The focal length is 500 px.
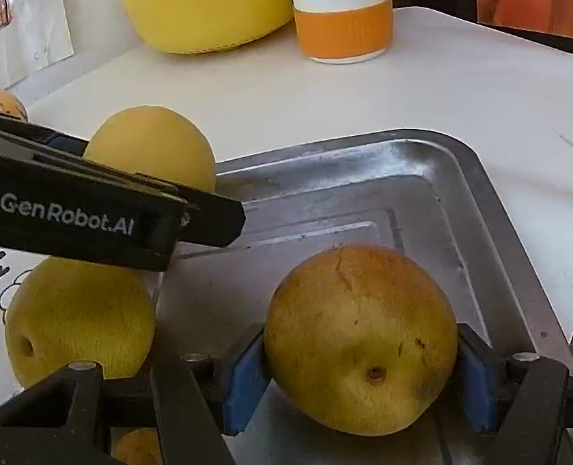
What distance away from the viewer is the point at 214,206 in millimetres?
172

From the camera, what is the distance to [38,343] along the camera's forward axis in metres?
0.146

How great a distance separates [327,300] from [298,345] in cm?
1.3

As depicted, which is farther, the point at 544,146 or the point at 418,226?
the point at 544,146

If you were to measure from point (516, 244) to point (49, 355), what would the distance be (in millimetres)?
165

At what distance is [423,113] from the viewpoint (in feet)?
1.003

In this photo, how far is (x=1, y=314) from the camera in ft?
0.770

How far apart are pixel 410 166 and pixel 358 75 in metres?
0.146

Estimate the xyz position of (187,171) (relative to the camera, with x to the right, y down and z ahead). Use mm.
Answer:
(-36, -22, 181)

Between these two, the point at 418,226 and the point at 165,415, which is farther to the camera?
the point at 418,226

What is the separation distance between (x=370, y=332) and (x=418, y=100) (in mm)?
249

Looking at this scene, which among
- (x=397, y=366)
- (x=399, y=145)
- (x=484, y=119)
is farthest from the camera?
(x=484, y=119)

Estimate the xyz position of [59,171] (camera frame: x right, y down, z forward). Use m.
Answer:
(-0.050, -0.013, 0.103)

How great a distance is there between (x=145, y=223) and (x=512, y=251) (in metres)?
0.126

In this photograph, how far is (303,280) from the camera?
0.121 meters

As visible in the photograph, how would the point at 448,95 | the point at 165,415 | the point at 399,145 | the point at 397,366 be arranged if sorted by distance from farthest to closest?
the point at 448,95
the point at 399,145
the point at 397,366
the point at 165,415

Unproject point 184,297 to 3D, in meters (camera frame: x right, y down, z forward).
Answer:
(-0.045, 0.028, 0.218)

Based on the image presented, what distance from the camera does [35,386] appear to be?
0.084m

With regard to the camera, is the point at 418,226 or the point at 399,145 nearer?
the point at 418,226

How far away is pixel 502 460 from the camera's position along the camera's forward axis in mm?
59

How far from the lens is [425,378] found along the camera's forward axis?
0.354 ft

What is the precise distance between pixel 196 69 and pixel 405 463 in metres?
0.375

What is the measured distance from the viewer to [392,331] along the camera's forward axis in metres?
0.107
